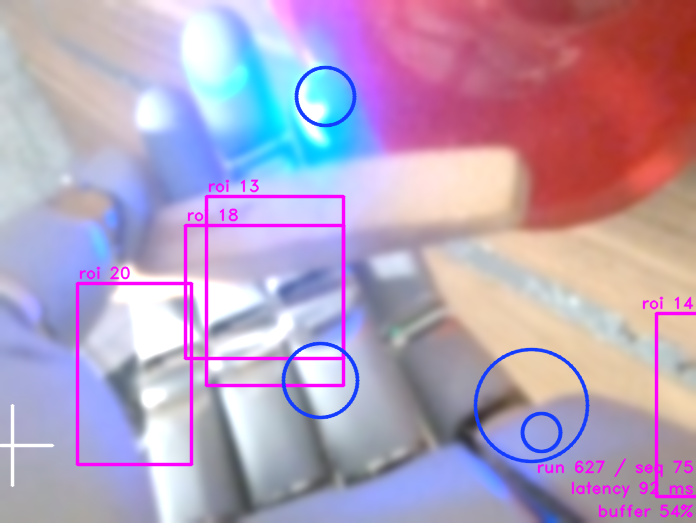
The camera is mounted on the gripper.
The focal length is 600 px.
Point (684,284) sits twenty-four centimetres from the camera.
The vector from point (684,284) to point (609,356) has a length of six centimetres.
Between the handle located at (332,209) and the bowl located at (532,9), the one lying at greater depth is the bowl.
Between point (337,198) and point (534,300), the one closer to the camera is point (337,198).
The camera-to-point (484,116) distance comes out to twenty-two centimetres.
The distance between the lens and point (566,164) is twenty centimetres.
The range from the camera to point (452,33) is twenty-four centimetres.
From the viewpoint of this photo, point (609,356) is twenty-nine centimetres away.
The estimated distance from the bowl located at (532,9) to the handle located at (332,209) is fourteen centimetres.
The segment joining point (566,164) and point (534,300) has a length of thirteen centimetres.
